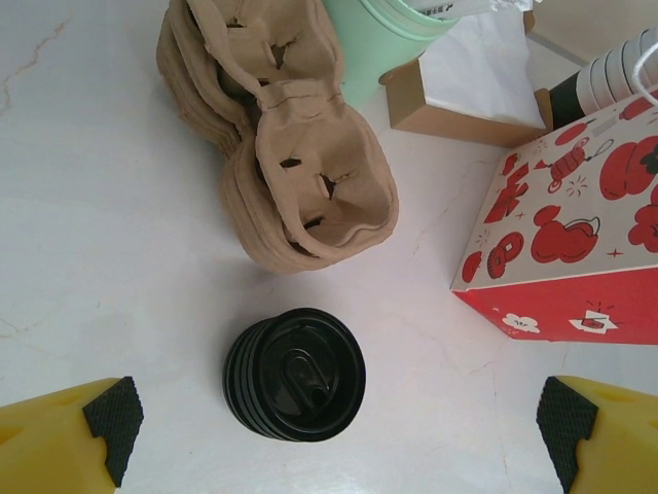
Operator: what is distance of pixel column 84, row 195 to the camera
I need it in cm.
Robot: Depth: 29.6 cm.
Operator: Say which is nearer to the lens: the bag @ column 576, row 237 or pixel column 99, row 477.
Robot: Pixel column 99, row 477 is closest.
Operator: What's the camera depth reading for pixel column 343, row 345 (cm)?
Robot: Roughly 30.7 cm.
